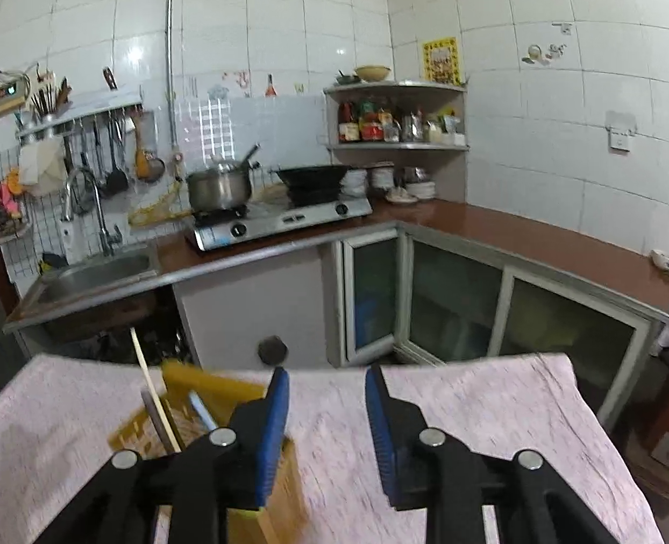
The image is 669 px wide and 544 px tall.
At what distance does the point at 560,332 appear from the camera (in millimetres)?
879

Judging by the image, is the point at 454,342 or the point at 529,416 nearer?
the point at 529,416

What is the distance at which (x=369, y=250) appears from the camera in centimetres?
133.6

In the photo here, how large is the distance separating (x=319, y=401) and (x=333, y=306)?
91.7 centimetres

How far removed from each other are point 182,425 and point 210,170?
0.989m

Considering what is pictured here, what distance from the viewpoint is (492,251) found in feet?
3.318

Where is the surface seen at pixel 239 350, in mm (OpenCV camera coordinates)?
(-358, 295, 1192)

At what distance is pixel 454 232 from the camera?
3.869 feet

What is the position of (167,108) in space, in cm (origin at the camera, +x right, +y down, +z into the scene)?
(-73.9, -74.5, 122.0)

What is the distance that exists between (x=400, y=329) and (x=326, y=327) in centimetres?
37.1

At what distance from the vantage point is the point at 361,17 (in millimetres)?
1586

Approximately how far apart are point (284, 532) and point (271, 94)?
1.710 meters

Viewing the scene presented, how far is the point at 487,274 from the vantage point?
1.078m

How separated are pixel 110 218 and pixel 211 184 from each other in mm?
523

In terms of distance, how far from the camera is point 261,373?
1.656 ft

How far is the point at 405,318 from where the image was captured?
4.960 ft

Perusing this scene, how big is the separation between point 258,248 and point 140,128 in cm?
78.7

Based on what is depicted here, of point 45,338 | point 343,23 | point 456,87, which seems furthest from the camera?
point 343,23

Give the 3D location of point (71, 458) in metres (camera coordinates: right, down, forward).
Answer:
(-0.365, 0.253, 0.293)

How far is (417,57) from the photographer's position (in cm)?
164.3

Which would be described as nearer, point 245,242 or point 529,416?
point 529,416

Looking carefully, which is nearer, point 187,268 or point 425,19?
point 187,268

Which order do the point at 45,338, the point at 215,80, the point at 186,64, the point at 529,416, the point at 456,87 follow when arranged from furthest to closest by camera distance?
the point at 456,87 > the point at 215,80 > the point at 186,64 > the point at 45,338 > the point at 529,416
